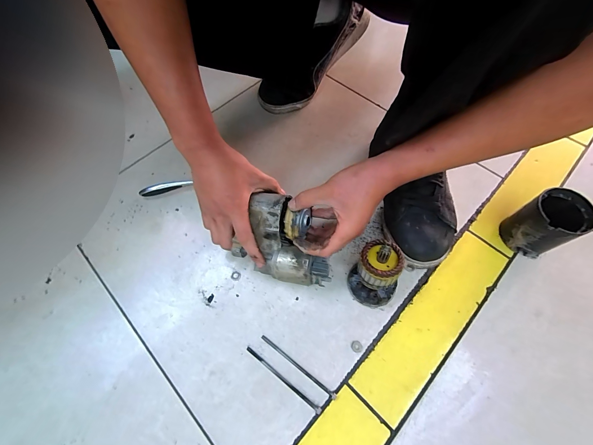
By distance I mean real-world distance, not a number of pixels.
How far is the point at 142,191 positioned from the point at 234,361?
32.8 centimetres

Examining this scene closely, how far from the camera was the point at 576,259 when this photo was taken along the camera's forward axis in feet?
1.356

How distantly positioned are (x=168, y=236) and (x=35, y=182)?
516 mm

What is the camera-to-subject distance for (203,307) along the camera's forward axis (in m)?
0.404

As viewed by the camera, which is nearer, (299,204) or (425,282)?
(299,204)

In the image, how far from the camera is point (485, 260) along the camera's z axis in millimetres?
421

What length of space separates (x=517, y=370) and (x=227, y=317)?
0.394 meters

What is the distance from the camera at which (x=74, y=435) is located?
0.335 meters

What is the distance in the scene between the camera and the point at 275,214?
1.223 ft

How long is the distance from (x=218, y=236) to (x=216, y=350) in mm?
157

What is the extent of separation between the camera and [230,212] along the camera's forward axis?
14.17 inches

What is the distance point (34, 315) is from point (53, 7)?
0.588m

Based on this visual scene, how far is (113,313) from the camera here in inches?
15.87

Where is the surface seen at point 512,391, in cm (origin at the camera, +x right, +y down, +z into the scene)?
(27.5, 21.5, 34.6)

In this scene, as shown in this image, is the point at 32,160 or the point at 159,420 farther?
the point at 32,160

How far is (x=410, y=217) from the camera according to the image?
1.302ft

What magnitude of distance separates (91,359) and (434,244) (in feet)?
1.645

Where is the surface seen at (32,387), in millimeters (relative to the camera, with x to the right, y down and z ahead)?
(-347, 217, 358)

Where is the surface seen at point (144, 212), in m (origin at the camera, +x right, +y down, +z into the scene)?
(-0.269, -0.017, 0.481)

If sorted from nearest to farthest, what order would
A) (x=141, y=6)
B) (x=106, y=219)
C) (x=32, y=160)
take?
(x=141, y=6), (x=106, y=219), (x=32, y=160)

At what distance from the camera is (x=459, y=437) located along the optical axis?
324 mm

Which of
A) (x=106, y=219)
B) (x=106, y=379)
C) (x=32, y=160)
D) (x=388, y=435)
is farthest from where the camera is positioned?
(x=32, y=160)
